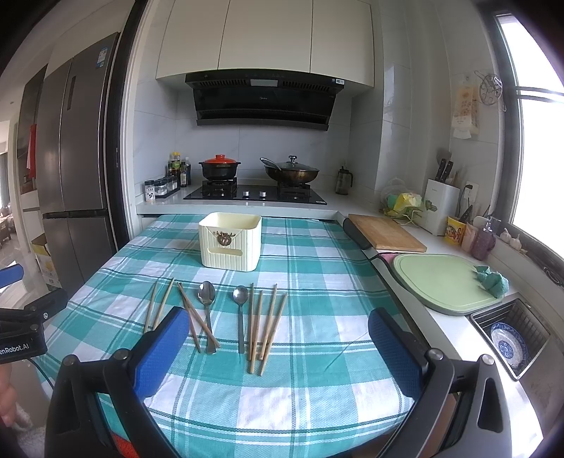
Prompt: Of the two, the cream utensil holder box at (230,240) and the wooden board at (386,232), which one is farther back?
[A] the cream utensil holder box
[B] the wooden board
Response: B

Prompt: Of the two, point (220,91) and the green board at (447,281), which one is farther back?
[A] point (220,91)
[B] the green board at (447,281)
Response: A

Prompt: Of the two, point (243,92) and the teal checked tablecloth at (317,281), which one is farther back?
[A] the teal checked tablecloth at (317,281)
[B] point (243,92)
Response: B

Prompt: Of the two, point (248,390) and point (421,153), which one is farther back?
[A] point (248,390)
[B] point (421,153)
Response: B

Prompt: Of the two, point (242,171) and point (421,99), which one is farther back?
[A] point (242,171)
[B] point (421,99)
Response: A

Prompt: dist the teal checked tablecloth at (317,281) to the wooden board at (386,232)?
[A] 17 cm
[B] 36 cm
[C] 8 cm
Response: B

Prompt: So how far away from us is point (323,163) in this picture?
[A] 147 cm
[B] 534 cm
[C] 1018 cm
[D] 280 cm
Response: A

